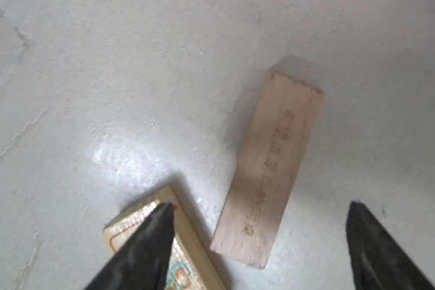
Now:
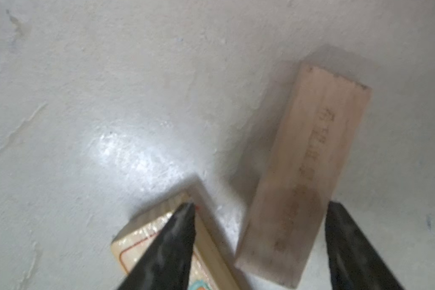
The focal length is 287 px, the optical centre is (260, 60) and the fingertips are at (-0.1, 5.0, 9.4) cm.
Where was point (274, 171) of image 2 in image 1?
[243, 165]
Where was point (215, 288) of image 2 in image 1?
[194, 270]
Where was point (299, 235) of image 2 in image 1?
[266, 221]
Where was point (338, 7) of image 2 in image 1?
[299, 23]
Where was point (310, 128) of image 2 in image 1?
[273, 127]
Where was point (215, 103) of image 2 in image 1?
[195, 107]
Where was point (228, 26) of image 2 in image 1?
[206, 40]
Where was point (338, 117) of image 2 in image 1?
[297, 117]
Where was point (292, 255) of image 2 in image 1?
[259, 239]
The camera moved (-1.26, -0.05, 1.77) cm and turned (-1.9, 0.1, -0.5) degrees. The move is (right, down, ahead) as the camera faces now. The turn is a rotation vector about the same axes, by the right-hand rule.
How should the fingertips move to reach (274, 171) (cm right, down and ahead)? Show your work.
In image 1: (243, 165)
Lens distortion: small
With the camera's turn undone = (243, 165) rotated by (1.9, -0.1, 0.5) degrees = (242, 154)
Shift in x = 242 - 274 = -32 px
Pixels from centre = 242 - 260 = -18 px
Depth = (focal length × move right - pixels from centre × move ahead) / shift = (287 × (-1.26) - (-18) × 1.77) / (-32) = (-361.62 - (-31.86)) / (-32) = -329.76 / (-32) = 10.3 cm
Right of the camera ≈ 0.5 cm
Down from the camera ≈ 3.7 cm
From the fingertips = (right, down, depth) - fingertips = (0.5, 3.7, 10.3) - (-0.1, 5.0, 9.4) = (0.6, -1.3, 0.9) cm
Between the fingers? maybe
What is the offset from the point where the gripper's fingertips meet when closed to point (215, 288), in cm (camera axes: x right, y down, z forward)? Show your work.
In image 1: (194, 270)
Lens distortion: small
With the camera's turn undone = (194, 270) rotated by (1.9, -0.1, 0.5) degrees = (193, 255)
Shift in y = 255 - 288 = -33 px
Pixels from centre = 255 - 60 = 195 px
Depth = (focal length × move down - pixels from centre × move ahead) / shift = (287 × (-0.05) - 195 × 1.77) / (-33) = (-14.35 - 345.15) / (-33) = -359.5 / (-33) = 10.9 cm
Right of the camera ≈ -1.7 cm
Down from the camera ≈ 8.1 cm
From the fingertips = (right, down, depth) - fingertips = (-1.7, 8.1, 10.9) - (-0.1, 5.0, 9.4) = (-1.6, 3.1, 1.5) cm
Between the fingers? no
